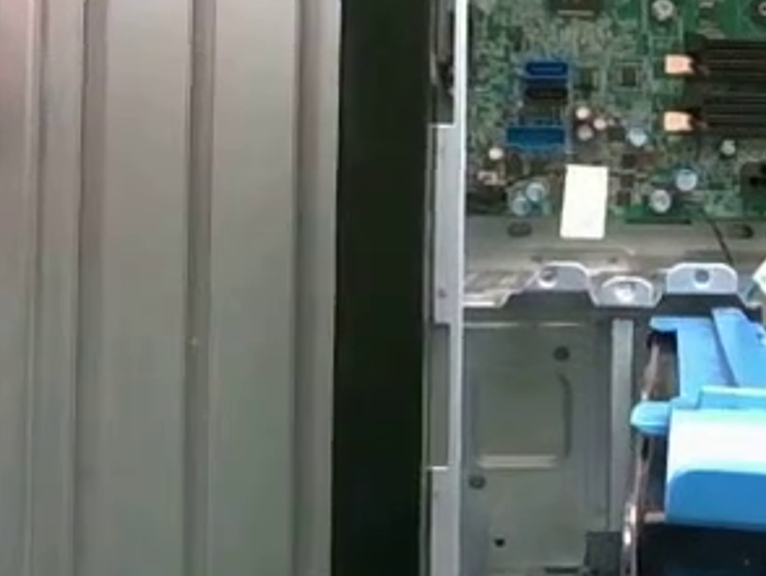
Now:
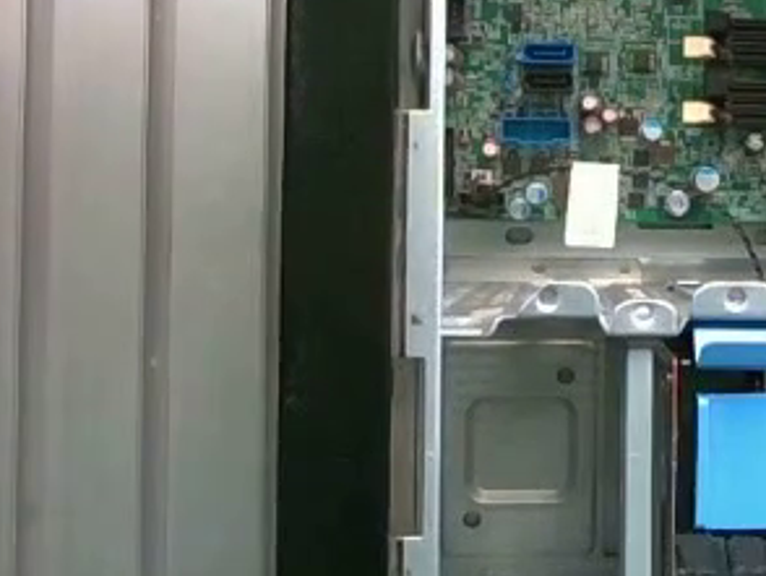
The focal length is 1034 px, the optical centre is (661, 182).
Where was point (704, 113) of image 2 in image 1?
[683, 122]
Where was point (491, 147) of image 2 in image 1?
[495, 151]
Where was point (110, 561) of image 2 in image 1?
[158, 518]
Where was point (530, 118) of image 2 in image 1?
[529, 126]
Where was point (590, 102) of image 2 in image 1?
[582, 112]
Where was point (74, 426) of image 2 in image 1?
[126, 398]
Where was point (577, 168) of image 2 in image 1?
[571, 170]
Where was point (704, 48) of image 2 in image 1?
[684, 65]
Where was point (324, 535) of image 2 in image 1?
[369, 463]
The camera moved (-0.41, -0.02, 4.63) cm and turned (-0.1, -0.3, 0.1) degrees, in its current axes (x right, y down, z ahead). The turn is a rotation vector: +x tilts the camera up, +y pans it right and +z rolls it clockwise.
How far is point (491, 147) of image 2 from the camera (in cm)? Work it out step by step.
Same point in image 1: (495, 151)
Lens distortion: small
Without the rotation = (495, 151) rotated by (0.1, 0.3, -0.1) degrees = (500, 150)
Disparity in x = 500 - 491 = 9 px, too small to triangulate
Depth: about 32.6 cm
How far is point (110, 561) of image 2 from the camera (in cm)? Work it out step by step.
Same point in image 1: (158, 518)
Lens distortion: small
Without the rotation = (158, 518) rotated by (0.1, 0.3, -0.1) degrees = (166, 516)
Disparity in x = 166 - 110 = 56 px
Pixels from centre = 166 - 661 = -495 px
Depth = (focal length * move right - pixels from centre * move ahead) / disparity = (1034 * (-0.41) - (-495) * 4.63) / 56 = (-423.94 - (-2291.85)) / 56 = 1867.91 / 56 = 33.4 cm
